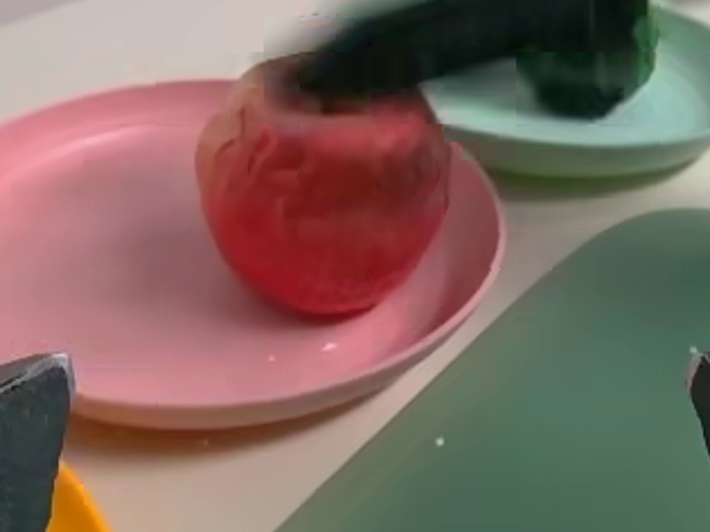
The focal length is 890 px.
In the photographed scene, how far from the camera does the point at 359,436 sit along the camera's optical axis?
24.0cm

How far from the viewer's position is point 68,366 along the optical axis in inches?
3.89

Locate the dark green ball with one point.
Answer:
(587, 66)

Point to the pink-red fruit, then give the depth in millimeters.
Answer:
(323, 192), 237 millimeters

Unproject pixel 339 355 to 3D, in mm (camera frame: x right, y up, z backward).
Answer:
(-5, -26, -261)

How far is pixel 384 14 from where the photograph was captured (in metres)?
0.20

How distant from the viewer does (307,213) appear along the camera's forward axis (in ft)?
0.79

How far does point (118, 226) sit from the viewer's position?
310 millimetres

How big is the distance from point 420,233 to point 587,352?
6.4cm

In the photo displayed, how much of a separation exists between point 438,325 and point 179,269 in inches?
3.47

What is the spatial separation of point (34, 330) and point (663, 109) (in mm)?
294

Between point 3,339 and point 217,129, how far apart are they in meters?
0.09

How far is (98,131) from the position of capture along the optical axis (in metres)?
0.35

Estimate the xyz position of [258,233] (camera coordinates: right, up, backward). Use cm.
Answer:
(-2.7, 0.9, -24.9)

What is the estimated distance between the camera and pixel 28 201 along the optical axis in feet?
1.04

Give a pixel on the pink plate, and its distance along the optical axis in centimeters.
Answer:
(50, 249), 29.7 centimeters

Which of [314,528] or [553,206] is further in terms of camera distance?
[553,206]

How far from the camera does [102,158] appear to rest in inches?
13.54

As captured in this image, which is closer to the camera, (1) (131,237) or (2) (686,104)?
(1) (131,237)
